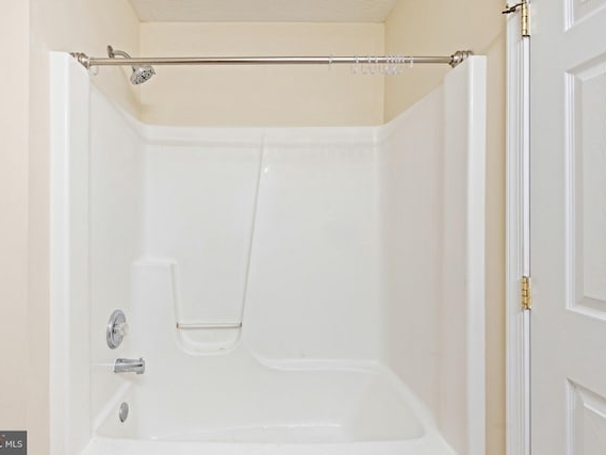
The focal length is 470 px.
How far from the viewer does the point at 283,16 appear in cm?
250

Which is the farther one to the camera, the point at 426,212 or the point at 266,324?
the point at 266,324

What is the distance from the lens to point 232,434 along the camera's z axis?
2185mm

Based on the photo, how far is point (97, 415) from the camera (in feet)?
5.16

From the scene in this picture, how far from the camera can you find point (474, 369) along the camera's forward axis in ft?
4.48

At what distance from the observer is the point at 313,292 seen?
233 centimetres

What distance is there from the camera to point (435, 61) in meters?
1.47

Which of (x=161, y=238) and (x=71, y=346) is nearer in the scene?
(x=71, y=346)

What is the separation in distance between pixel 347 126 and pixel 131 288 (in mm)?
1398

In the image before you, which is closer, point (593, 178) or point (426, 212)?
point (593, 178)

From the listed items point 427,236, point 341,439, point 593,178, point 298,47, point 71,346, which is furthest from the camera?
point 298,47

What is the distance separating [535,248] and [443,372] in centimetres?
58

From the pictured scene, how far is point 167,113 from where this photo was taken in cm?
253

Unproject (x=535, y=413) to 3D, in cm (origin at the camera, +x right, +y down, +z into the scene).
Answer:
(57, 46, 117)

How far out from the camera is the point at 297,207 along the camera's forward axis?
7.68 ft

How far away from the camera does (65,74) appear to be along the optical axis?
4.34ft

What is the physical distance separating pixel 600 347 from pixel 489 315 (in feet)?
1.30

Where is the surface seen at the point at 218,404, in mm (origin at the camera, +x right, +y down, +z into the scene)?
(-398, 835, 2213)

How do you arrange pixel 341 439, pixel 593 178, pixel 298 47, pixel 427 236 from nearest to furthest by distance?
pixel 593 178
pixel 427 236
pixel 341 439
pixel 298 47

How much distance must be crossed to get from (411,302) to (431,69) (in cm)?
90

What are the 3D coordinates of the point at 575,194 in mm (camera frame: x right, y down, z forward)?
(593, -72, 1035)

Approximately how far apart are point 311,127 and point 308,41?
1.83ft

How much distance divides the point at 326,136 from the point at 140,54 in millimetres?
1104
